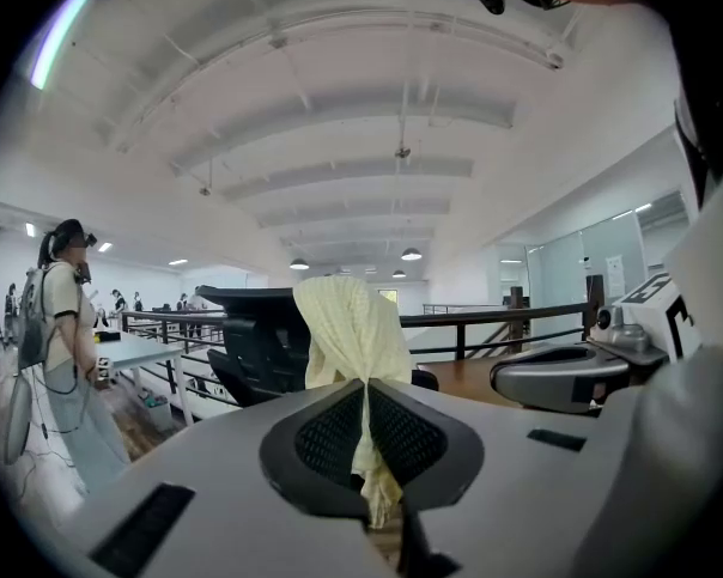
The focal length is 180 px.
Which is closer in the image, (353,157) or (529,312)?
(529,312)

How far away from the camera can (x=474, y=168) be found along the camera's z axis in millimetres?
2702

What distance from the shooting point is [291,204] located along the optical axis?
152.55 inches

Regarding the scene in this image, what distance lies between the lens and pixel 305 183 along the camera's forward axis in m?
3.225

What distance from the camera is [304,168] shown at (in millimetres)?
2895

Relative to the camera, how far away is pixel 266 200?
11.882ft

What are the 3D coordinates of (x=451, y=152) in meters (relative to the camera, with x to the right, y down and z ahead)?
(1.514, -2.303, 2.424)

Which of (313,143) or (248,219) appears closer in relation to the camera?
(313,143)

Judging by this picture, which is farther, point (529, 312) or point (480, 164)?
point (480, 164)

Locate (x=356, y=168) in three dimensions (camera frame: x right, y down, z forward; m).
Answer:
(-0.103, -2.236, 2.973)

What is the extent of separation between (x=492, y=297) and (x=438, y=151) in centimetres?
311.9

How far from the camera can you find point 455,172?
287.5 centimetres

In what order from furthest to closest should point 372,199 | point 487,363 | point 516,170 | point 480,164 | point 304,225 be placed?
point 304,225 → point 372,199 → point 480,164 → point 516,170 → point 487,363

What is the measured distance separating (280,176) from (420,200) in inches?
117.45

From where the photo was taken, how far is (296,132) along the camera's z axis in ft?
6.790

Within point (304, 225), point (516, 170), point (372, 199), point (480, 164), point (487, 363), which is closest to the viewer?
point (487, 363)

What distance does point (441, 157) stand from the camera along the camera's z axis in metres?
2.565

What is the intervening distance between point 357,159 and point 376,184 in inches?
27.91

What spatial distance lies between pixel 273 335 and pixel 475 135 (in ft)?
11.582

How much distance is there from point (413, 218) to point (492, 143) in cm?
241.9

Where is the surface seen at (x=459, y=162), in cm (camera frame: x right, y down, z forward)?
(174.3, -228.3, 261.3)

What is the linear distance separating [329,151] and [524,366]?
3452mm

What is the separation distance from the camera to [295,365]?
0.221 meters
